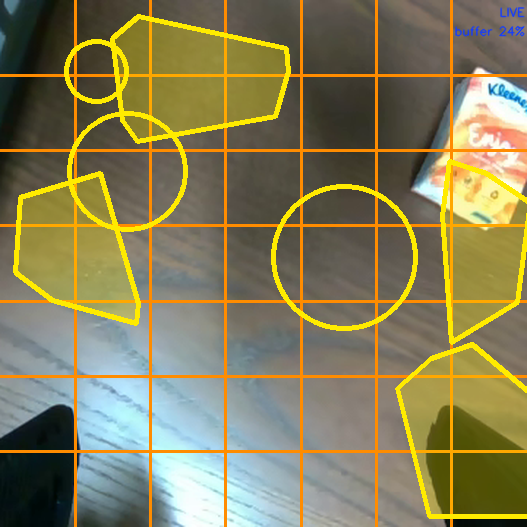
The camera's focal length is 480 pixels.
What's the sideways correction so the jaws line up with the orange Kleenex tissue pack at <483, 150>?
right: 12.3 cm
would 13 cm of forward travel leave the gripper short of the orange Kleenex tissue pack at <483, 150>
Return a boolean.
true
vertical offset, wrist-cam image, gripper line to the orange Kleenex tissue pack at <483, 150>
up: 1.7 cm
